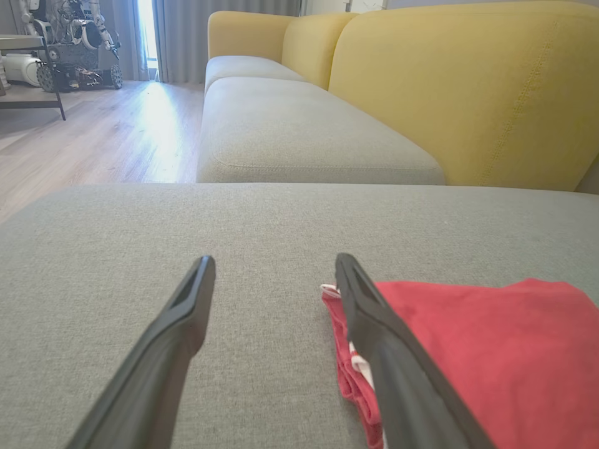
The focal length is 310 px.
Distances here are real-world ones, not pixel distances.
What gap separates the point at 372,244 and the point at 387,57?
3.163 feet

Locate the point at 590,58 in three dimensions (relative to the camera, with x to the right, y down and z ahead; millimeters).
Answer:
(546, -312, 595)

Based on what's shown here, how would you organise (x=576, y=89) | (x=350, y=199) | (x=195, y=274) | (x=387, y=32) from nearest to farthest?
(x=195, y=274)
(x=350, y=199)
(x=576, y=89)
(x=387, y=32)

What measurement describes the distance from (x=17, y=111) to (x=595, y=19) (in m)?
2.792

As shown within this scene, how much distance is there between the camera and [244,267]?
27.2cm

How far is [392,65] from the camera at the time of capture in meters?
1.037

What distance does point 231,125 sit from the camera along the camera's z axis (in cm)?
75.6

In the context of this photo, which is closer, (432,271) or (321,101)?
(432,271)

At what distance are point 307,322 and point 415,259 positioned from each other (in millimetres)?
140

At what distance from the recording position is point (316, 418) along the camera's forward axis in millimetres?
176

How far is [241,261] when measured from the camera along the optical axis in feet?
0.917

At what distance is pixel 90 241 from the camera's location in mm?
289

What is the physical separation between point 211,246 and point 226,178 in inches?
13.34

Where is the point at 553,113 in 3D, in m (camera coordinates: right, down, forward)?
(0.506, -0.221, 0.639)

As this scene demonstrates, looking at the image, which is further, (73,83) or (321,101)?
(73,83)

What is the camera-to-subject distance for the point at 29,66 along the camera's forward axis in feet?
8.023

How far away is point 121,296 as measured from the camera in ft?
0.757

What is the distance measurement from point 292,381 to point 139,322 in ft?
0.391

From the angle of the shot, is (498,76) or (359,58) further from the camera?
(359,58)

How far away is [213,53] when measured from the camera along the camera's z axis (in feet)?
8.517

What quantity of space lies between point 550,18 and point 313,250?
2.230 feet

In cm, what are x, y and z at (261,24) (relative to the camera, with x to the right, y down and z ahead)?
(-31.2, -162.7, 248.7)

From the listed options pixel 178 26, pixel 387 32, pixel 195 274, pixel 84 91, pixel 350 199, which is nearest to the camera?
pixel 195 274
